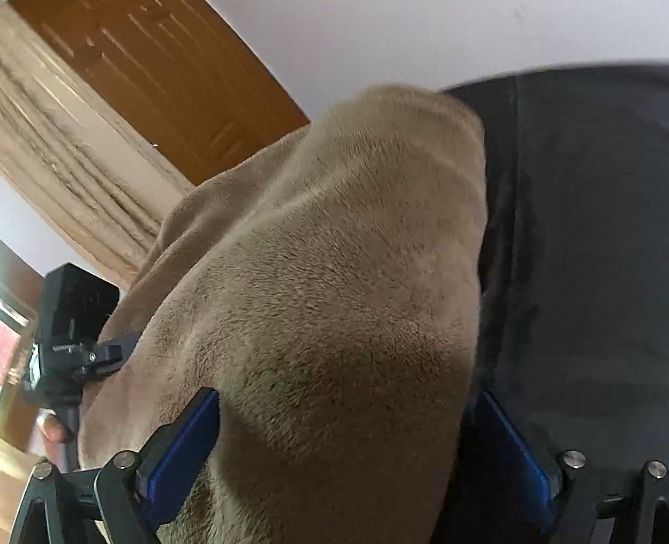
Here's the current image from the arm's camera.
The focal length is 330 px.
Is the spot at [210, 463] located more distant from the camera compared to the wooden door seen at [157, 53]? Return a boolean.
False
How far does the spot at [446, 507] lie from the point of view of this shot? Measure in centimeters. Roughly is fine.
Around 10 cm.
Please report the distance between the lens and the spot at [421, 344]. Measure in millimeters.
Around 94 mm.
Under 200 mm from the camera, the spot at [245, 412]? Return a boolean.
True
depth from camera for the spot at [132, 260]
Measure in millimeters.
Around 814 mm.
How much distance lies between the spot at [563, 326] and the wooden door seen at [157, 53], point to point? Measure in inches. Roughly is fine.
Around 55 in.
